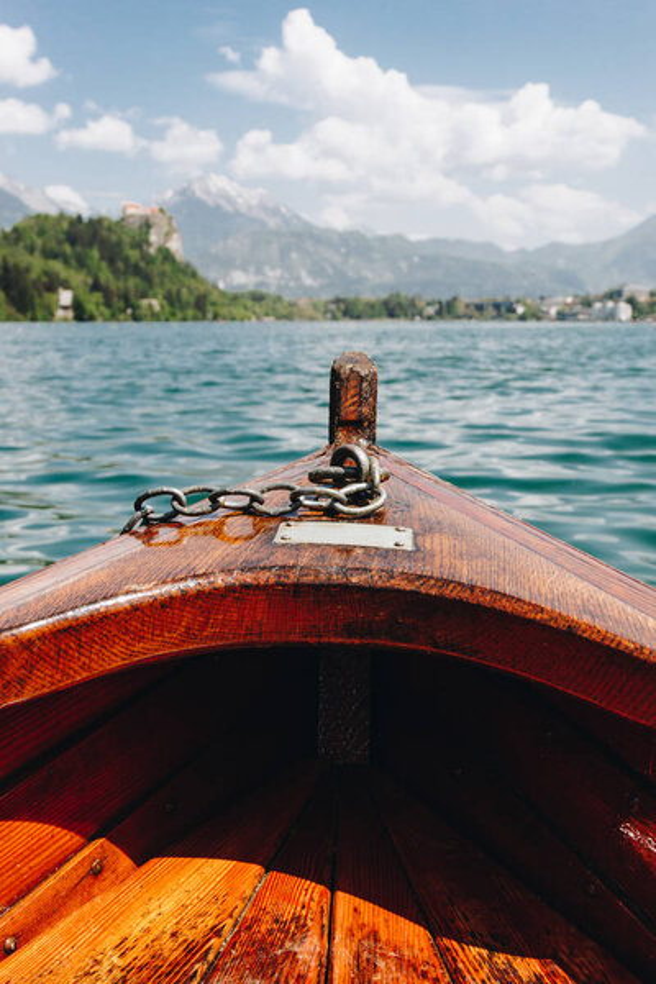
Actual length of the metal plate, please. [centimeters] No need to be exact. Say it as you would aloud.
Thirteen centimetres.
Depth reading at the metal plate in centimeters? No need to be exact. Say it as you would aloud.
One hundred four centimetres.
